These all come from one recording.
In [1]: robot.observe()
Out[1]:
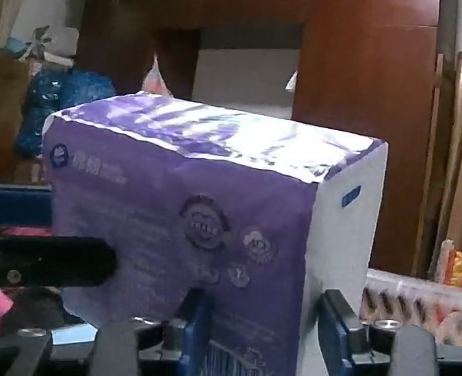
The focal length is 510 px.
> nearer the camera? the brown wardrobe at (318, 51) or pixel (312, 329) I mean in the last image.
Pixel (312, 329)
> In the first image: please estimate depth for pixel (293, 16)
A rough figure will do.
9 ft
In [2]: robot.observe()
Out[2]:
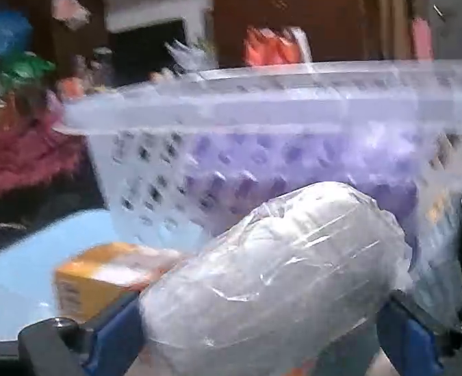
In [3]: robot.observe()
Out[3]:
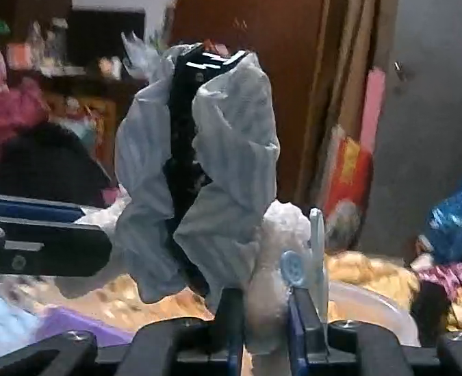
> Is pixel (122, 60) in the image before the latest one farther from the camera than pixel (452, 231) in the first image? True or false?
True
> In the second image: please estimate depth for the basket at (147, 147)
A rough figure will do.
1 ft
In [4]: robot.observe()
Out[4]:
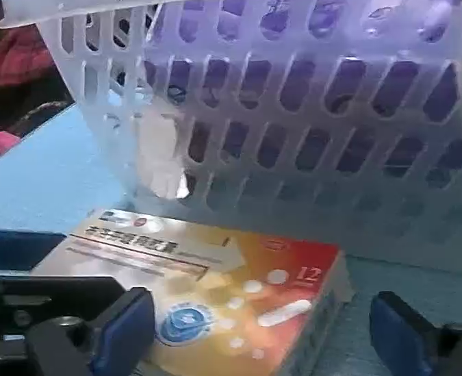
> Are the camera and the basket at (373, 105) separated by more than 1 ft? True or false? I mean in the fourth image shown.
False
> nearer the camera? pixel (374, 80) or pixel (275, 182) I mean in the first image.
Pixel (275, 182)
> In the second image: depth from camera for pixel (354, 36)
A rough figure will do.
8 ft
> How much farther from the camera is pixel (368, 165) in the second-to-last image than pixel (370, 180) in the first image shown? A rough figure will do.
8 ft
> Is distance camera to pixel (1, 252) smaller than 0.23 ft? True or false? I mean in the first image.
False
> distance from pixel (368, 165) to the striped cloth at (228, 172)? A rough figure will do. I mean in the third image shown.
8 ft
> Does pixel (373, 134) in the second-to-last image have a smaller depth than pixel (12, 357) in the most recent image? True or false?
False
